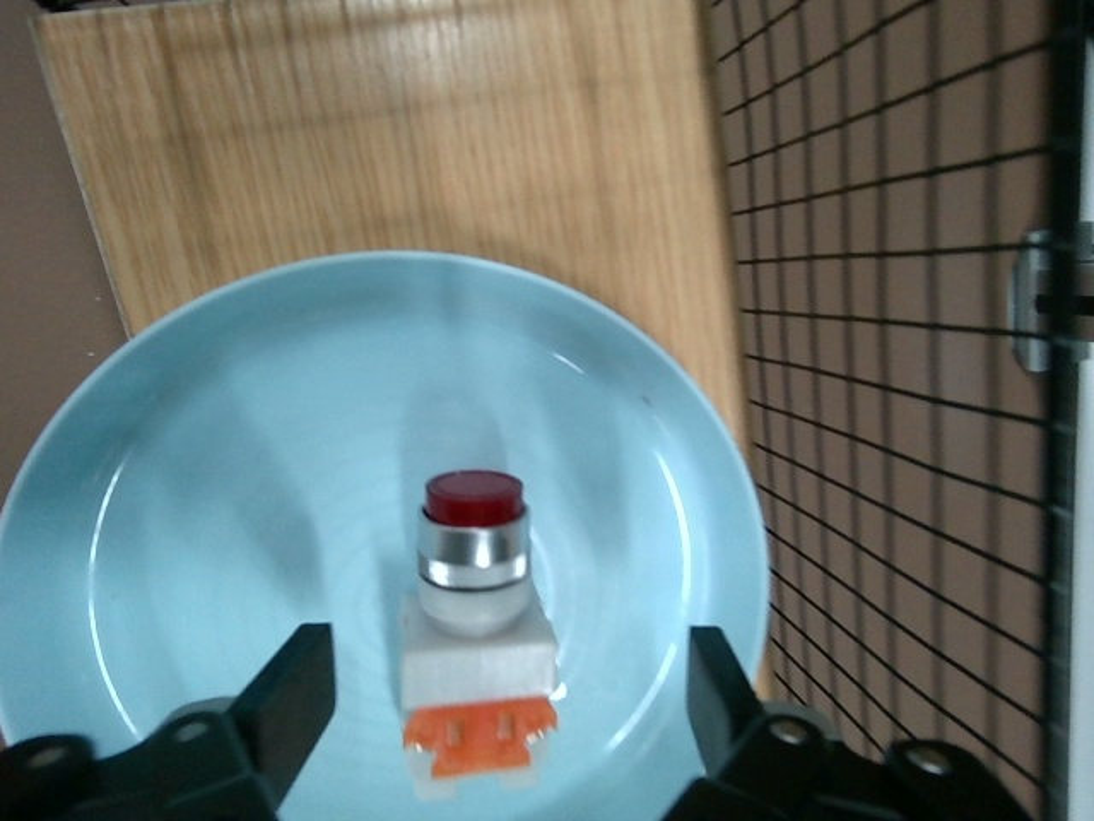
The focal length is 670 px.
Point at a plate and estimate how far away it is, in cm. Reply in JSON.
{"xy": [217, 496], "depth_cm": 16.4}
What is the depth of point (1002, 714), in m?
0.121
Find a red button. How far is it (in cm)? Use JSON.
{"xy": [465, 496], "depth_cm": 15.2}
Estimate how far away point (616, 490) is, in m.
0.181
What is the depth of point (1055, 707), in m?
0.109
